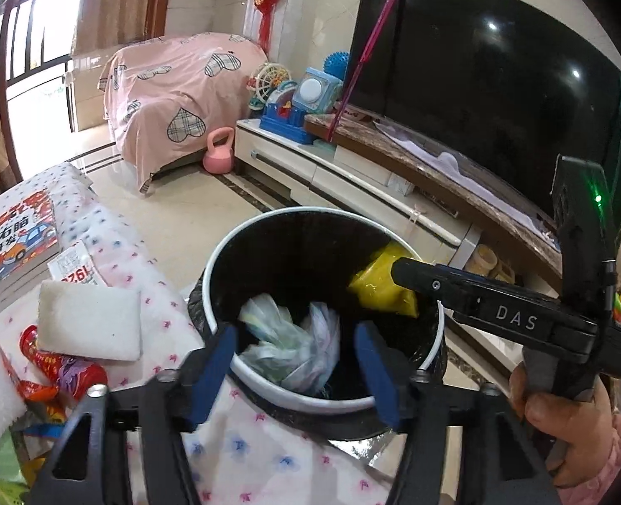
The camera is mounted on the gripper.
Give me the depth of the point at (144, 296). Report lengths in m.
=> 0.181 m.
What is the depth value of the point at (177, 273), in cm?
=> 79.3 cm.
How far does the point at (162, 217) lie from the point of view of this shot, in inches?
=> 38.8 in.
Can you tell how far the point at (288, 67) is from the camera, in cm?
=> 117.3 cm.
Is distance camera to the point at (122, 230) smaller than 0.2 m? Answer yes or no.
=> No.
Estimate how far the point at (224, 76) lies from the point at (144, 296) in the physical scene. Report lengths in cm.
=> 128.5 cm.
